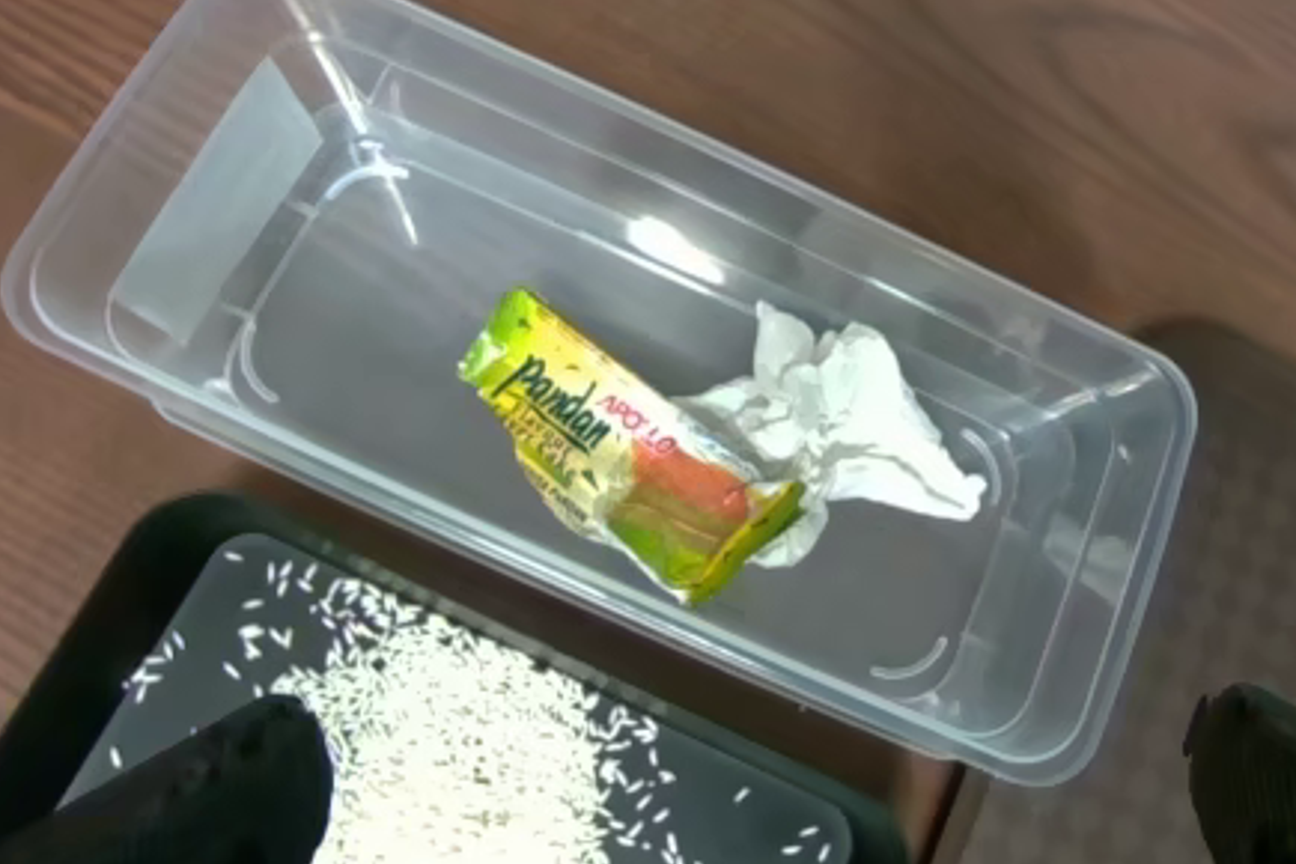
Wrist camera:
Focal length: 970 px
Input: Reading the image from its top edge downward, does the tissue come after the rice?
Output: no
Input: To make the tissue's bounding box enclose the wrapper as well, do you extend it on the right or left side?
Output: left
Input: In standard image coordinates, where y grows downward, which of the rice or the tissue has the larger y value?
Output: the rice
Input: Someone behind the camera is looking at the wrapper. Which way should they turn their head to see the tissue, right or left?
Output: right
